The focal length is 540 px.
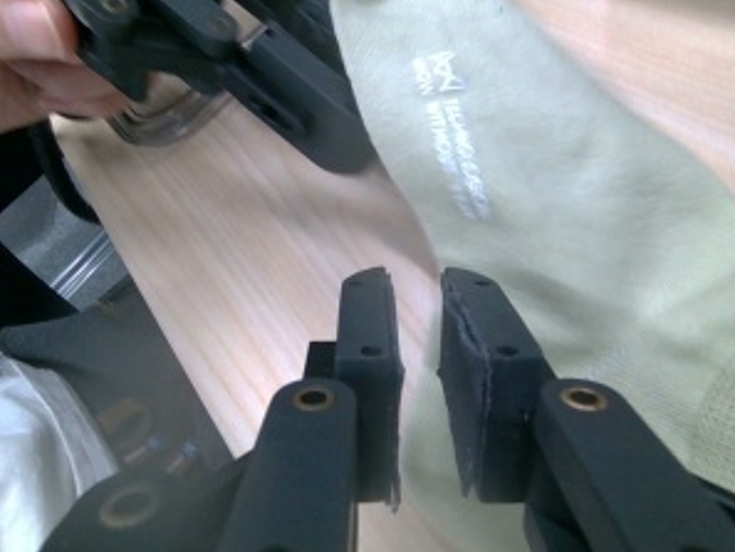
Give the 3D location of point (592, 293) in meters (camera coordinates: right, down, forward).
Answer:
(0.043, 0.003, 0.102)

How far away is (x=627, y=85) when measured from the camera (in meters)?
0.148

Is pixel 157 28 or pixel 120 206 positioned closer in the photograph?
pixel 157 28

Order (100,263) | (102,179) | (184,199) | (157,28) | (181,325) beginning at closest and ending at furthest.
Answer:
(157,28) < (181,325) < (184,199) < (102,179) < (100,263)

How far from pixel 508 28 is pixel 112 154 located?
0.605 feet

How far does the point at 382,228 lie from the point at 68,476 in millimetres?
172

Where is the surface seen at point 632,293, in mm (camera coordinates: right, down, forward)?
(50, 3, 102)

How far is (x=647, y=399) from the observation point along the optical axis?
92mm

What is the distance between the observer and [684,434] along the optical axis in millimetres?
87

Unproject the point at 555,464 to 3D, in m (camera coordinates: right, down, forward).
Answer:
(0.021, 0.021, 0.061)

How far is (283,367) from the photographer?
0.499 feet

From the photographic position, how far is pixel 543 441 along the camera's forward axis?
0.065 metres

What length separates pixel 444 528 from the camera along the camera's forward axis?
4.19 inches

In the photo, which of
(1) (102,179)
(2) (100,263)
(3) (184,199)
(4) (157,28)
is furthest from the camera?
(2) (100,263)

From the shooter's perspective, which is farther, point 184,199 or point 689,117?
point 184,199

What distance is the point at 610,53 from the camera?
0.155m

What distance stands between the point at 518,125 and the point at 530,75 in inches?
0.55

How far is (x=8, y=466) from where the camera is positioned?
20.6cm

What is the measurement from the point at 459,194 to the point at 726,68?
0.084 metres

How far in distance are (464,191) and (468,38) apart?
0.137 ft

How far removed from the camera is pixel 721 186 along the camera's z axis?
123mm

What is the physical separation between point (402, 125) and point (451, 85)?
0.62 inches

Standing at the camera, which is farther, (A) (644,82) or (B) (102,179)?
(B) (102,179)
